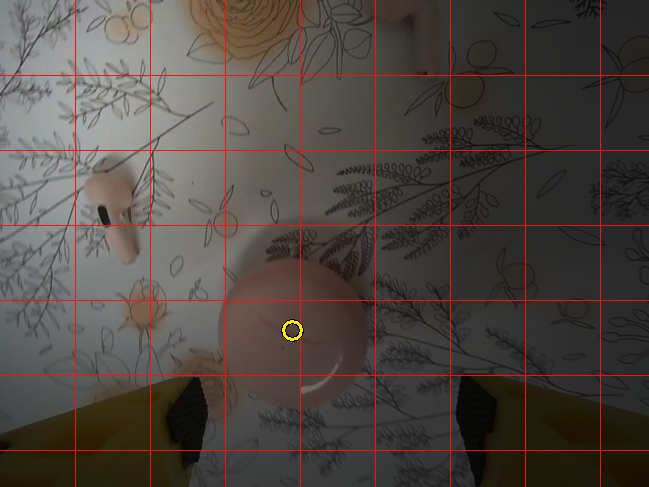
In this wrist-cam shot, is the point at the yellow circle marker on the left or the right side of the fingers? left
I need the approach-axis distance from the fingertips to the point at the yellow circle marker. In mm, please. 28 millimetres
